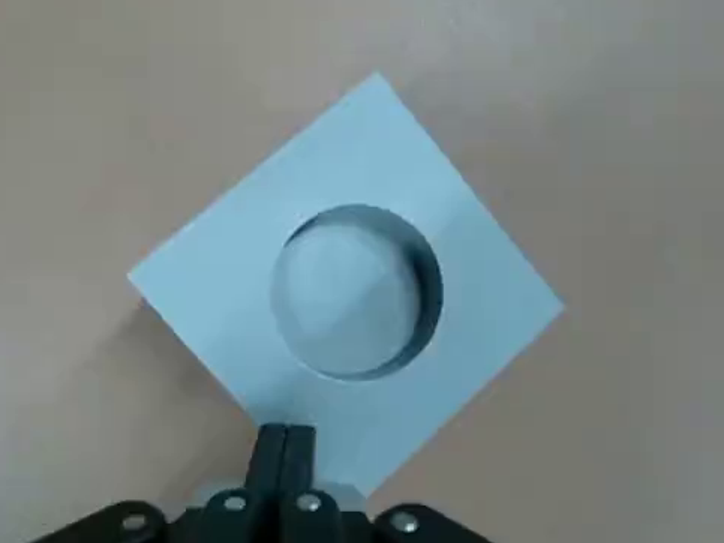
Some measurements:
camera to the spot at [541, 453] distance pls
=> about 26.4 cm
Tell me if the spot at [712, 98] is farther away than the spot at [66, 312]. Write 1 for yes and 0 for no.
=> 1
Report the depth value at the spot at [179, 90].
=> about 23.1 cm
The spot at [249, 221]: more than 20 cm from the lens or not? Write 1 for yes and 0 for no.
=> 0
At what distance from the camera does the spot at [69, 212] appear?
=> about 22.2 cm
In this picture, how far from the camera is the spot at [107, 222]?
=> about 22.5 cm
